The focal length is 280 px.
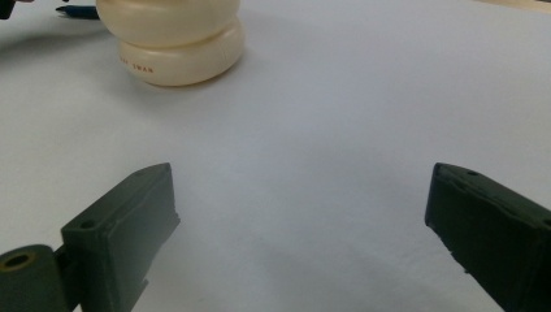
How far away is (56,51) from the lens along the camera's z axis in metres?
0.272

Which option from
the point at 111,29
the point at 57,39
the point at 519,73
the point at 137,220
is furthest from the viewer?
the point at 57,39

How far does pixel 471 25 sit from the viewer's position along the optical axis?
10.57 inches

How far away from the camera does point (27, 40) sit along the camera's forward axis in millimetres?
289

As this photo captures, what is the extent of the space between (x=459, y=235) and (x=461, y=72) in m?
0.190

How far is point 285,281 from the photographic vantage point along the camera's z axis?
0.120 m

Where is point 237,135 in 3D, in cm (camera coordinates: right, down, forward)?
(-2.4, -1.3, 18.1)

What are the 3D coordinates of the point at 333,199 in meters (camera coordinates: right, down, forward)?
(0.030, 0.023, 0.147)

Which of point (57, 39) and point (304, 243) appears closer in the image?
point (304, 243)

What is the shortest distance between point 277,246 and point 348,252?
33mm

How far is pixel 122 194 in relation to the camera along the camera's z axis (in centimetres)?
7.2

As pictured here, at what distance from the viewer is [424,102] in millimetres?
196

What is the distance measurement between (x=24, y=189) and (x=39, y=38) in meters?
0.220

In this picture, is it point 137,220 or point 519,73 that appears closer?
point 137,220

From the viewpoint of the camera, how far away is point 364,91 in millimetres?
207

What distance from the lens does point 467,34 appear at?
0.257 metres

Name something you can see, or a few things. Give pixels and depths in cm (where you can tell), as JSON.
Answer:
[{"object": "blue pen", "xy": [81, 12]}, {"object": "pot", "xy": [176, 39], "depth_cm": 18.8}]

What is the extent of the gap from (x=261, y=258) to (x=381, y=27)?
9.82 inches
